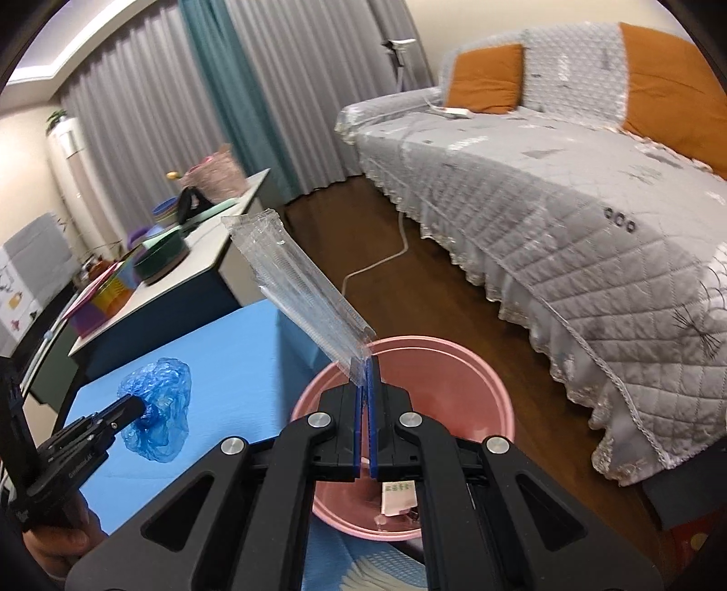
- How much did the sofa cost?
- I can't tell the sofa's price from a photo.
- Which is closer to where the photo was taken from, the grey quilted sofa at pixel (x=568, y=218) or pixel (x=569, y=423)?
- The grey quilted sofa at pixel (x=568, y=218)
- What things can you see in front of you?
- I can see a sofa with a grey quilted cover and orange cushions, a pink round container, crumpled blue plastic, a clear plastic strip, a table with a blue surface, a cluttered counter and grey and teal curtains.
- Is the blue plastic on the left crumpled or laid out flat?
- Crumpled up.
